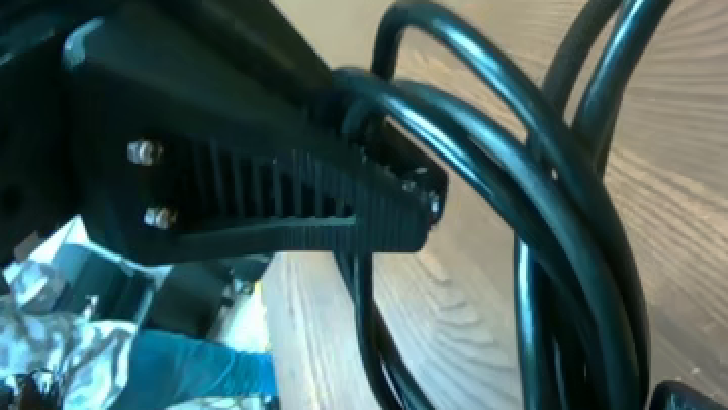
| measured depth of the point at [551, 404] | 9.9 cm |
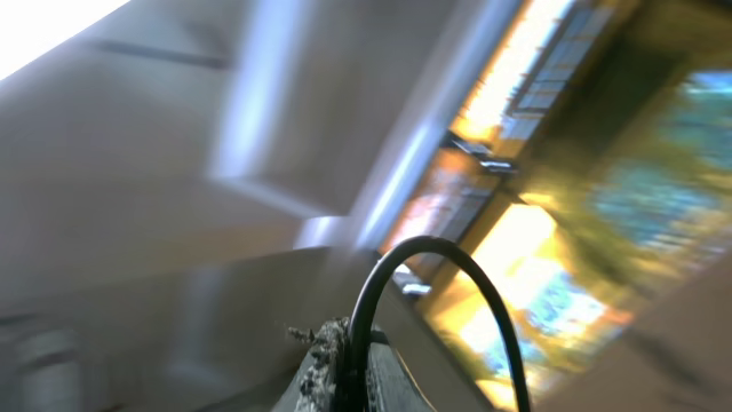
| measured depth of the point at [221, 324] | 314.2 cm |
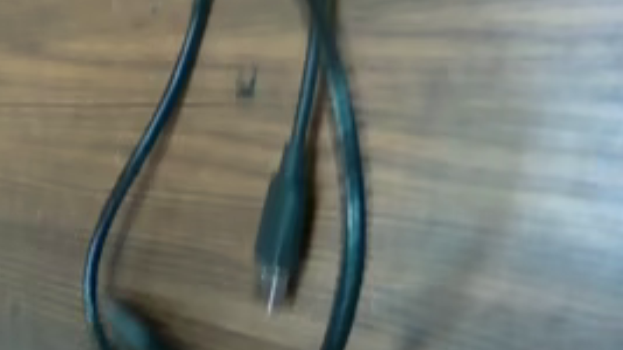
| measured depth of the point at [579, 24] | 19.1 cm |
